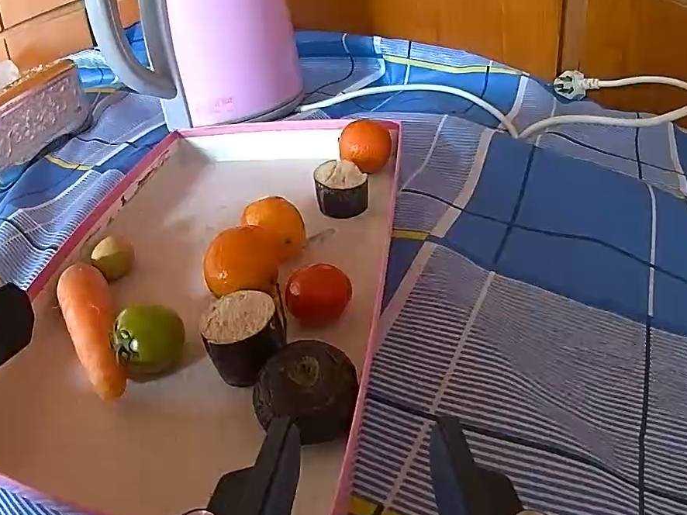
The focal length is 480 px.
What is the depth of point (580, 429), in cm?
18.1
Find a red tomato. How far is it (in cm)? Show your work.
Pixel: (319, 289)
Edge pixels: (285, 295), (351, 295)
Size in pixels = 351 - 285 = 66 px
True size ≈ 3.0 cm
Depth = focal length * true size / size in pixels = 480 * 3.0 / 66 = 21.8 cm
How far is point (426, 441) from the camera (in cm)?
18.0
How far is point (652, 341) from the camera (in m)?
0.217
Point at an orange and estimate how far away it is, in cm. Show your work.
Pixel: (277, 216)
Edge pixels: (254, 201), (302, 248)
Size in pixels = sqrt((302 - 254)^2 + (248 - 201)^2) = 67 px
True size ≈ 3.7 cm
Depth = focal length * true size / size in pixels = 480 * 3.7 / 67 = 26.5 cm
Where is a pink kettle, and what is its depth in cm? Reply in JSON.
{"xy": [220, 44], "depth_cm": 34.6}
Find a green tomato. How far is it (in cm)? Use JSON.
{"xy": [147, 335], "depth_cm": 19.0}
